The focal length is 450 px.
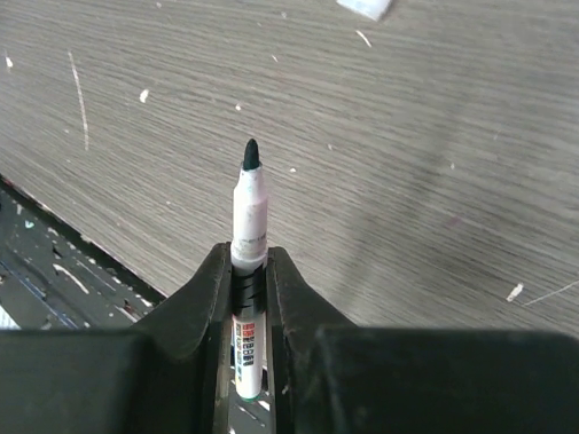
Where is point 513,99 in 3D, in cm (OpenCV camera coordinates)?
(8.5, -4.5, 17.5)

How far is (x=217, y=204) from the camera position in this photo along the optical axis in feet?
0.844

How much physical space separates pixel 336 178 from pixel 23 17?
1.065ft

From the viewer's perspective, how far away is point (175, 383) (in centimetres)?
4.7

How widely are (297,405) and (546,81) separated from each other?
164 mm

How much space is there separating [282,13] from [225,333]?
18.8cm

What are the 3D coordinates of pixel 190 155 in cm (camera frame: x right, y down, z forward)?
(-5.9, -3.7, 26.6)

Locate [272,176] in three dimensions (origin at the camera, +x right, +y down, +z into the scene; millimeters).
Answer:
(-9, -21, 236)

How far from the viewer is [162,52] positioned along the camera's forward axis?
0.273 metres

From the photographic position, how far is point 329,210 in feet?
0.721

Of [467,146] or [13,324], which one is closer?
[467,146]

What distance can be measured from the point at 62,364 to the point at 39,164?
0.384 metres

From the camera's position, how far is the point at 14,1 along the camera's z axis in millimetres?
366

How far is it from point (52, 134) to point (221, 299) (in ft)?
1.043

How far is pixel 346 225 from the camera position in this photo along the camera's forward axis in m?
0.215

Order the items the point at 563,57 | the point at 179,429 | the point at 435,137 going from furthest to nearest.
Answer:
the point at 435,137, the point at 563,57, the point at 179,429

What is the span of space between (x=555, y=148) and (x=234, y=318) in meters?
0.132

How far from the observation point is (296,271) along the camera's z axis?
0.381ft

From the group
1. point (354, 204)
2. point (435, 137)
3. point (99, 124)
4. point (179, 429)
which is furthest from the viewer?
point (99, 124)

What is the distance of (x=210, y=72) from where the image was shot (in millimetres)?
254

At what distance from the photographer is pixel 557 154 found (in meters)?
0.169

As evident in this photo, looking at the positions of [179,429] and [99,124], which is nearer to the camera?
[179,429]

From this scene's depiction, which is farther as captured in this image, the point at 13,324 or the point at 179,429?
the point at 13,324
